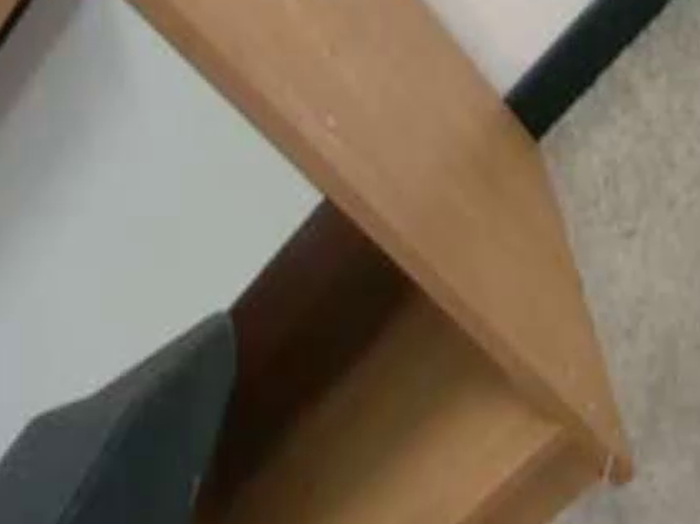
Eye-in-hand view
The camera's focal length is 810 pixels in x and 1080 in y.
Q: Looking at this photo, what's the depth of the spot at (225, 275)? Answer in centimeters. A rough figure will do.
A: About 47 centimeters.
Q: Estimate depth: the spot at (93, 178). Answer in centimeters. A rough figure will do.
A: About 43 centimeters.
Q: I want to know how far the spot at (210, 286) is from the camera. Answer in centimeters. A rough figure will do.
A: About 47 centimeters.
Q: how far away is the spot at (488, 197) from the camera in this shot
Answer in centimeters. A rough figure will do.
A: About 61 centimeters.
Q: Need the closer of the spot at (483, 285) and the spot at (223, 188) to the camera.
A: The spot at (223, 188).
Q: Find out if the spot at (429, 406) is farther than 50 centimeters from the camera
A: Yes.
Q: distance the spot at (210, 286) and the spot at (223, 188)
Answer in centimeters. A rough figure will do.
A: About 5 centimeters.
